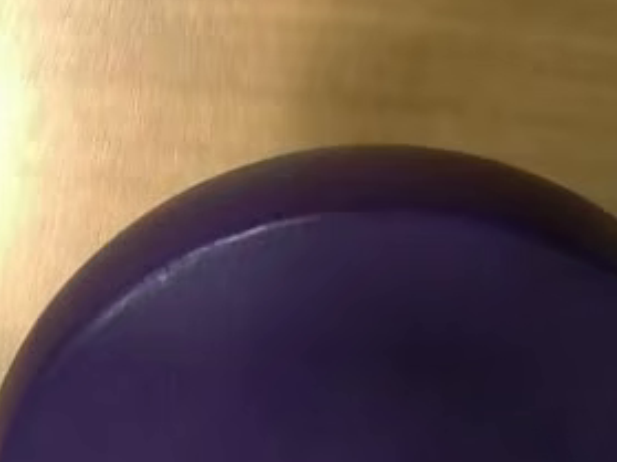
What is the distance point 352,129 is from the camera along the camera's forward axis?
0.462 feet

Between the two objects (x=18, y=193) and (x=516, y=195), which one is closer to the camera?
(x=516, y=195)

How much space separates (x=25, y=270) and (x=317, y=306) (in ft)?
0.32

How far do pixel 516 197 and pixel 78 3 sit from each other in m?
0.09

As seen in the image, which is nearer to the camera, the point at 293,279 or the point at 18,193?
the point at 293,279

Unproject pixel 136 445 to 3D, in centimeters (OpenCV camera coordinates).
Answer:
(-1.4, 1.7, 7.2)

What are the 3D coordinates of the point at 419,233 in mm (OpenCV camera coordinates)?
(9, 0, 66)

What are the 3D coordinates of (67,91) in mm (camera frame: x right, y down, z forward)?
(-38, -22, 140)

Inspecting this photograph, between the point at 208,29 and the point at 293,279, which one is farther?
the point at 208,29

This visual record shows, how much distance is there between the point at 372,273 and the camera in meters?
0.07

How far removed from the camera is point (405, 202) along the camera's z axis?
6.7 cm

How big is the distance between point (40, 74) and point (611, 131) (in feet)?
0.30

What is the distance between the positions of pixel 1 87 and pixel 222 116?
0.04 m

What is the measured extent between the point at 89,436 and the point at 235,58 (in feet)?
0.26

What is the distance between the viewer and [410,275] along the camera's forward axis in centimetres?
6.6

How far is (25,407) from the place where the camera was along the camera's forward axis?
7.2cm

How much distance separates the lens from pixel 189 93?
5.49 inches

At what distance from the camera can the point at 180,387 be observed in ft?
0.23

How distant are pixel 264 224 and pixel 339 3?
0.07 metres

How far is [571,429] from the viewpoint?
0.226 ft

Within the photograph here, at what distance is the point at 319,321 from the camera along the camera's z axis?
0.07 meters
